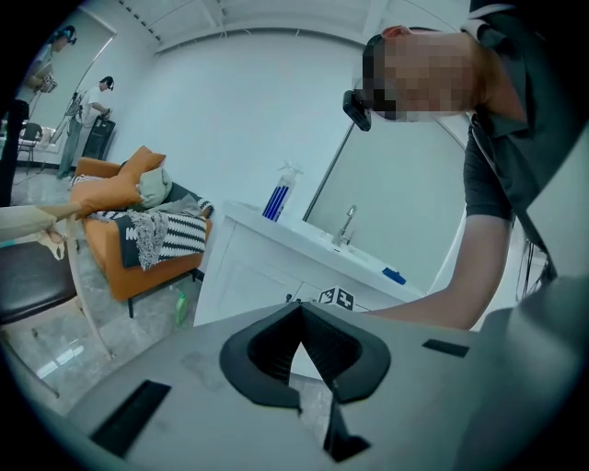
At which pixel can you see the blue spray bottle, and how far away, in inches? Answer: (x=275, y=194), 18 inches
